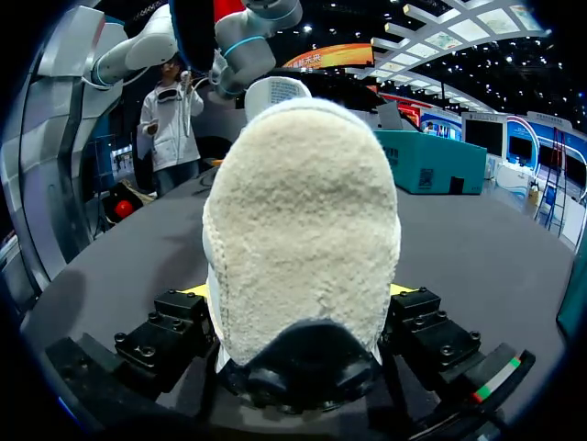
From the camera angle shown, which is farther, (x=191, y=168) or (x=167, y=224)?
(x=191, y=168)

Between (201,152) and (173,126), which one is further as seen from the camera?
(201,152)

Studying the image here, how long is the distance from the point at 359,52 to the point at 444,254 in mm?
4782

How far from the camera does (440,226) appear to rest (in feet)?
0.777

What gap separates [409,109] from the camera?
14.968ft

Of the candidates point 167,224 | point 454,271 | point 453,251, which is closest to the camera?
point 454,271

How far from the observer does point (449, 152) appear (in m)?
0.340

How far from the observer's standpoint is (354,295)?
0.054 meters

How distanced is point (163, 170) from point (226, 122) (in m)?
1.448

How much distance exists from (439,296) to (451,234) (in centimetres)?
13.9

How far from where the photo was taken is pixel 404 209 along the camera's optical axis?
30.6 cm

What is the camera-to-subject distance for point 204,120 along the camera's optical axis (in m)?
2.252

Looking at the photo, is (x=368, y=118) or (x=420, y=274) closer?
(x=420, y=274)

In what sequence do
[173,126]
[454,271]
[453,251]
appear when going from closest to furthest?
1. [454,271]
2. [453,251]
3. [173,126]

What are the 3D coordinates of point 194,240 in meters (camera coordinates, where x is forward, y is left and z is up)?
(0.224, 0.132, -0.037)

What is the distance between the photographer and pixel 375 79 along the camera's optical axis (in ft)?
14.285

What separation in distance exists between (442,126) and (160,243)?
268.18 inches

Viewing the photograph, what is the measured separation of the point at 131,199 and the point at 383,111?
2.135m

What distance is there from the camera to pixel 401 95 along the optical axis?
4436mm

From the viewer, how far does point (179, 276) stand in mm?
159

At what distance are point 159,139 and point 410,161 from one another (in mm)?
1475

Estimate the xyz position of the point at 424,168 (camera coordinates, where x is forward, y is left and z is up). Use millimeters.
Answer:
(358, -280, 95)

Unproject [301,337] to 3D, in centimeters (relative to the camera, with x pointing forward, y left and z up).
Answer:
(4.8, -0.1, -3.7)
